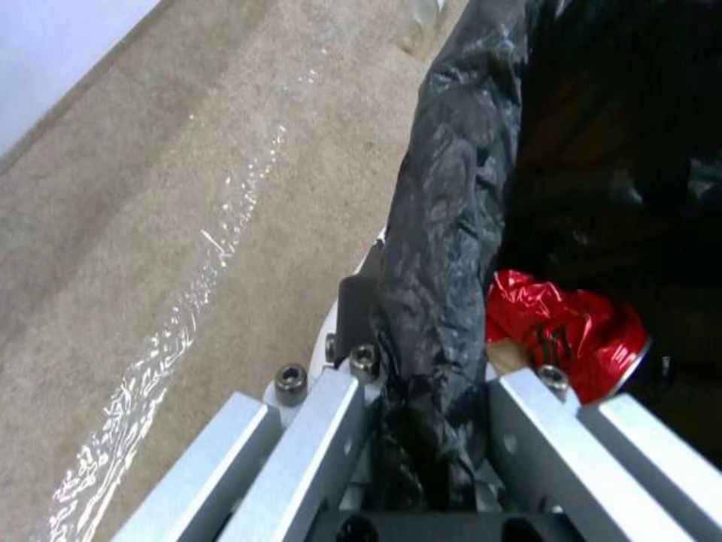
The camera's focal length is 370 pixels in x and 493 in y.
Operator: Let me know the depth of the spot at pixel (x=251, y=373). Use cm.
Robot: approx. 42.4 cm
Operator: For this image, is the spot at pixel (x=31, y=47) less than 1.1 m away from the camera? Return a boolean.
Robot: true
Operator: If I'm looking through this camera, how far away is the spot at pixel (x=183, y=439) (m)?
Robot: approx. 0.387 m
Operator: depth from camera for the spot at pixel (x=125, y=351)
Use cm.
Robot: approx. 40.7 cm
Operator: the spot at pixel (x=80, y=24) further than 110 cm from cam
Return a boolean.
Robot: false
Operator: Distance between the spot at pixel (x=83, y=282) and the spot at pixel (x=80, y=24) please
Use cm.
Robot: approx. 26.1 cm
